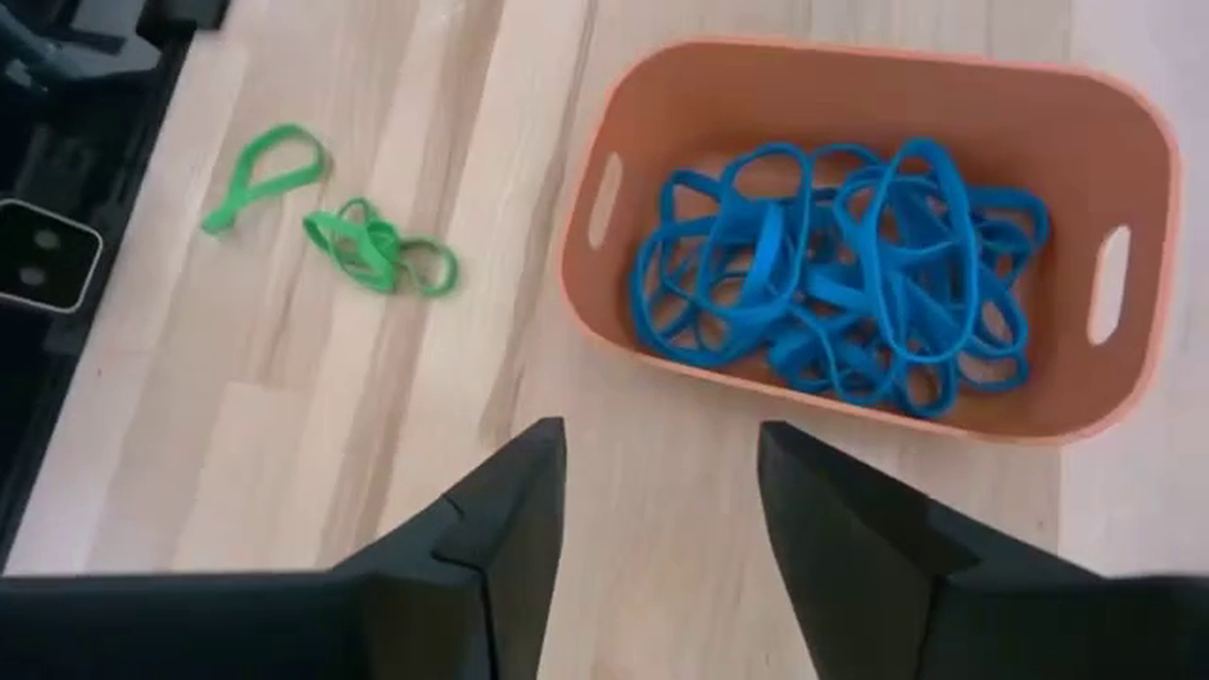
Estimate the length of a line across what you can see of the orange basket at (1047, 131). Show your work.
Actual span ≈ 15.5 cm
Edge pixels: (574, 202), (1169, 268)
Apparent span = √((1169 - 574)² + (268 - 202)²) = 599 px
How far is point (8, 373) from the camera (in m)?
0.300
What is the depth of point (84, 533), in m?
0.271
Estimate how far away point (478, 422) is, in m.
0.241
